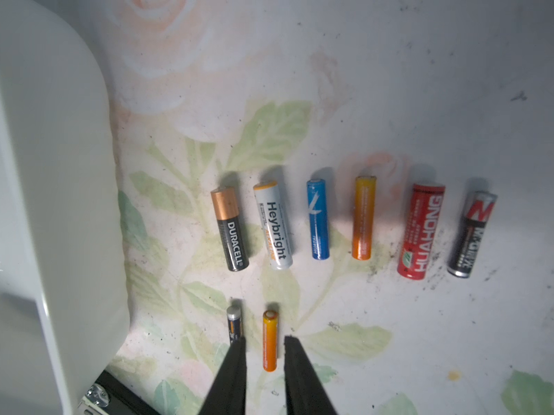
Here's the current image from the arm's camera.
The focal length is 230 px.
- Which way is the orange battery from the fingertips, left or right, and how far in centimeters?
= right 0.7
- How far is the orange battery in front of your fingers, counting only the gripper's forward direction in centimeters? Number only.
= 4.4
